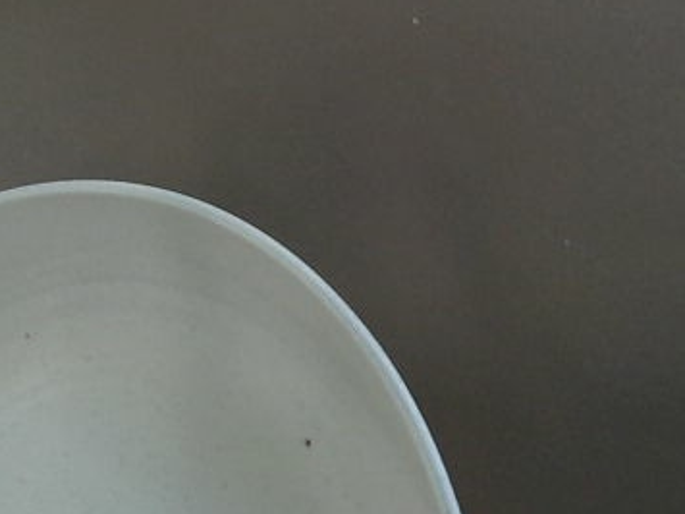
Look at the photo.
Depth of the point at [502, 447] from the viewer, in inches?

8.8 inches.

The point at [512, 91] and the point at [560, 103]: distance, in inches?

0.6 inches.

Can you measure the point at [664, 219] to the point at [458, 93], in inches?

2.6 inches.

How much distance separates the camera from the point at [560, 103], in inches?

9.2 inches.

